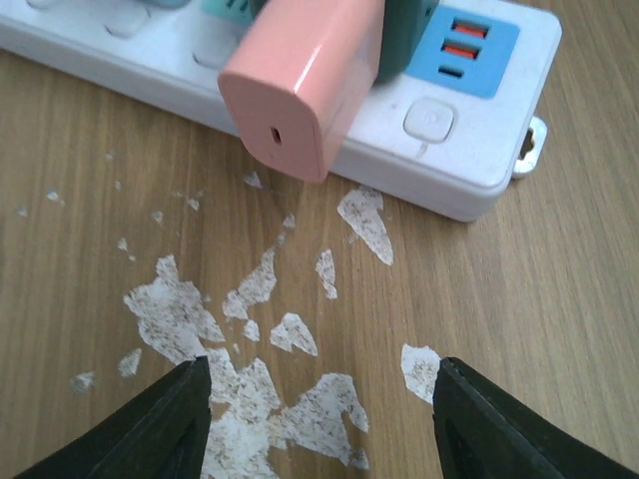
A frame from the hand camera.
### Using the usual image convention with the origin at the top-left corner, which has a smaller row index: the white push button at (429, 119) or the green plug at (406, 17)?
the green plug

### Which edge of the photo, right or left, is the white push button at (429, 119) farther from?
left

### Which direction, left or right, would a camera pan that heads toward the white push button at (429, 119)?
right

